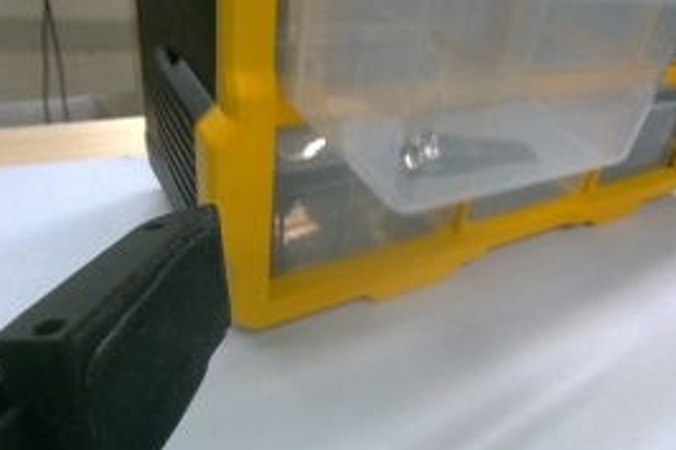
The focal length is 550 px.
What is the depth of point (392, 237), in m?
0.301
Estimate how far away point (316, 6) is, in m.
0.175
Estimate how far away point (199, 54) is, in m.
0.212
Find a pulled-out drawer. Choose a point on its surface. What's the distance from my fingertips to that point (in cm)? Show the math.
Where the fingertips would meet: at (474, 224), depth ≈ 11.2 cm
Pulled-out drawer: at (484, 52), depth ≈ 15.2 cm
Ahead = object depth − fingertip depth = 15.2 − 11.2 = 4.0 cm
Right of the fingertips ≈ 0.7 cm
Down from the fingertips ≈ -4.5 cm
Straight-line distance = √(ahead² + right² + down²) = √(4.0² + 0.7² + (-4.5)²) = 6.1 cm
